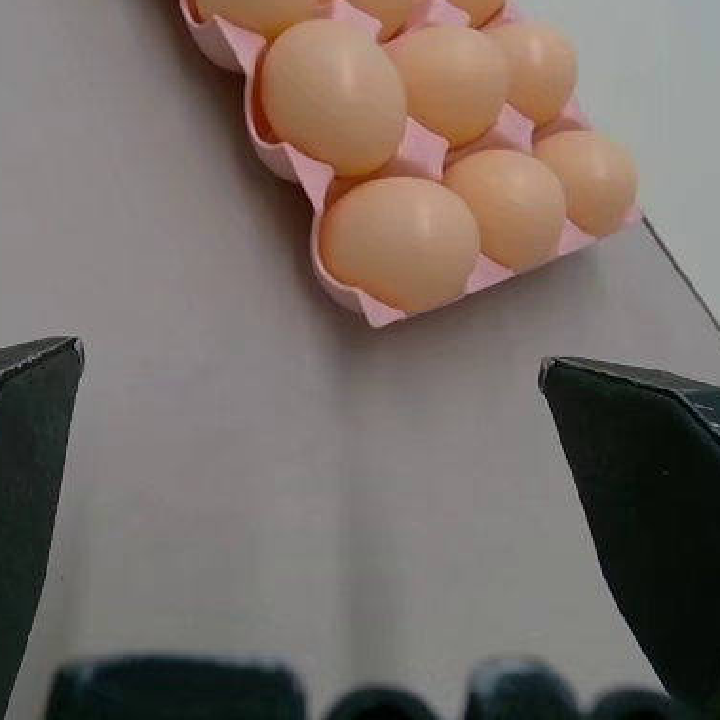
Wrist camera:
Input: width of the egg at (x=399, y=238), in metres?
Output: 0.042 metres
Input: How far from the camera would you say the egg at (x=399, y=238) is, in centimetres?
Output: 20.2 centimetres
